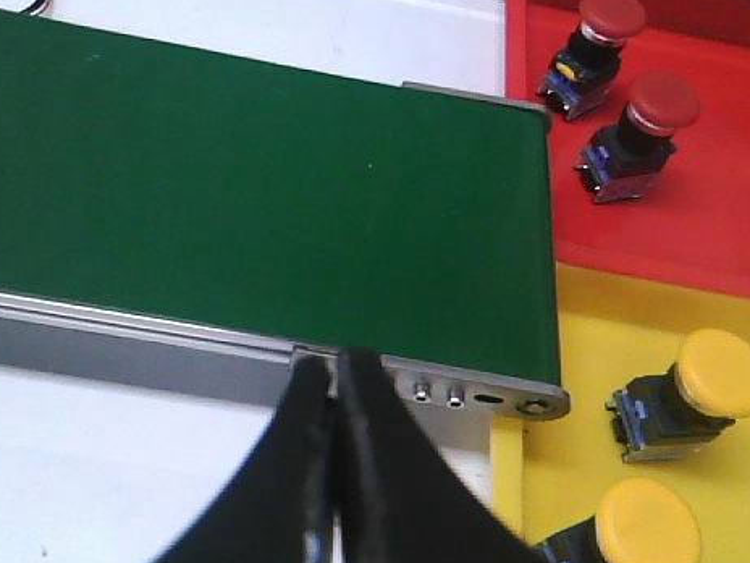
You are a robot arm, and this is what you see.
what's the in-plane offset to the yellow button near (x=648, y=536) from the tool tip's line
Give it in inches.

Jog 4.1in right and 5.4in down.

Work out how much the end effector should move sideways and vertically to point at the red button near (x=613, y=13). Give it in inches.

Move 6.0in right and 0.4in up to align with the red button near (x=613, y=13).

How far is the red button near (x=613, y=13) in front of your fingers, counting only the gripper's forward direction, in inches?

The red button near (x=613, y=13) is 14.2in ahead.

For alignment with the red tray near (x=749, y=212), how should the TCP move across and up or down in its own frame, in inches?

To center the red tray near (x=749, y=212) on the tool axis, the gripper moves 9.5in right and 4.1in down.

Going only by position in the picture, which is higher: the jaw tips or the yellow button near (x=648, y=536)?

In the picture, the jaw tips appear higher than the yellow button near (x=648, y=536).

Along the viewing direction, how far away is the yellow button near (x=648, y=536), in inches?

The yellow button near (x=648, y=536) sits about 10.9in away.

